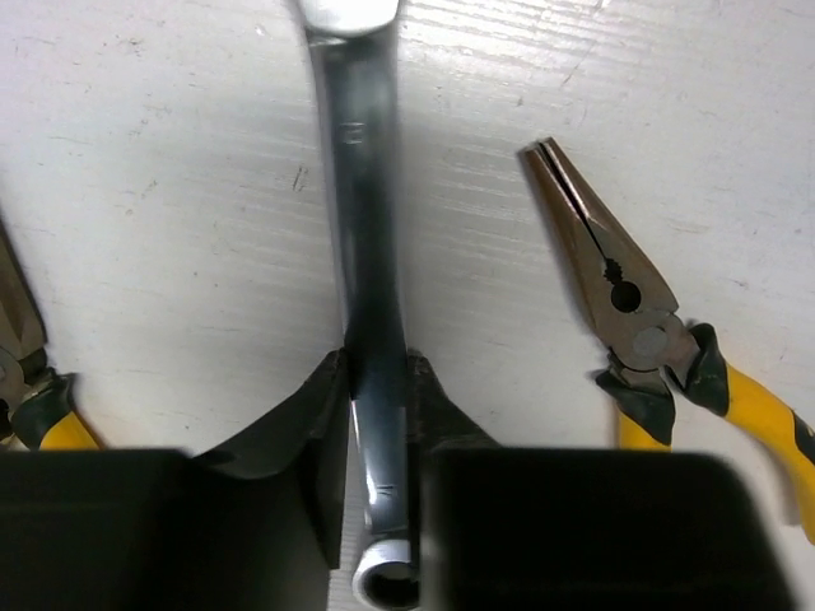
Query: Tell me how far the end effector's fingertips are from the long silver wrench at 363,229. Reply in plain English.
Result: The Euclidean distance from the gripper fingertips to the long silver wrench at 363,229 is 0.042 m.
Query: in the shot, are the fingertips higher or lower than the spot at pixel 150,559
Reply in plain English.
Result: In the shot, the fingertips appear higher than the spot at pixel 150,559.
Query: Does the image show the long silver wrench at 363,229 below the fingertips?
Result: No.
